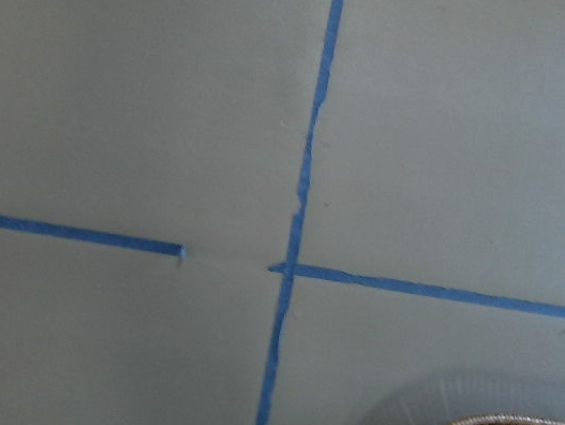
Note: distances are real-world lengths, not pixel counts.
Pixel (455, 377) lies at a distance from pixel (310, 259) of about 157 millimeters.
Pixel (455, 377) sits 419 millimeters from the camera.
Taking depth into account, pixel (429, 350) and pixel (15, 162) are 369 millimeters apart.
As the crow flies, pixel (25, 114) to pixel (202, 414) is 278 millimeters.
